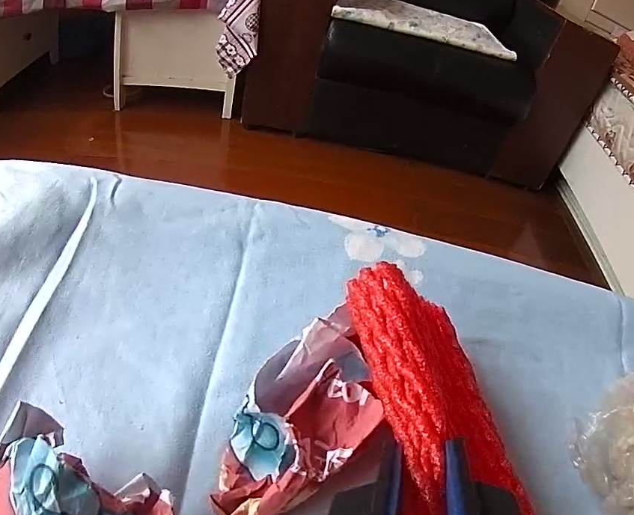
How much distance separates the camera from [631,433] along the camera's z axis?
5.60 inches

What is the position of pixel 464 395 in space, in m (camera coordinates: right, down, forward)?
(0.043, 0.040, 0.125)

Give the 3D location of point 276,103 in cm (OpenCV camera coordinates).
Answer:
(-12.2, -41.2, 119.5)

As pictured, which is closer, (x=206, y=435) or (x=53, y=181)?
(x=206, y=435)

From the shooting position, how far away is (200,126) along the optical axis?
4.151ft

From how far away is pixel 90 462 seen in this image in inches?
5.62

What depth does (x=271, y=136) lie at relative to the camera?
4.153ft

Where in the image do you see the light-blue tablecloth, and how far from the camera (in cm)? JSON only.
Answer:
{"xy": [129, 294], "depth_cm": 19.5}

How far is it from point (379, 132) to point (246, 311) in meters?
1.090

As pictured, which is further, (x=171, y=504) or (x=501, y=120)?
(x=501, y=120)

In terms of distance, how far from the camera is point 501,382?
0.625 ft

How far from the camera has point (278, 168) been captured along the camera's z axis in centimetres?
115.9

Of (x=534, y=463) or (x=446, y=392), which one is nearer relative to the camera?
(x=446, y=392)

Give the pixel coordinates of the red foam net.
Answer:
(421,384)

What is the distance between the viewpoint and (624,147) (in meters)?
0.942

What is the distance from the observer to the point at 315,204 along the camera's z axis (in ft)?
3.542

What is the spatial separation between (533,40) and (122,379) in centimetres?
133.4

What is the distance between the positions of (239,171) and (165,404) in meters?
1.014

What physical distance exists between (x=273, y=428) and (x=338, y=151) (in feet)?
3.838
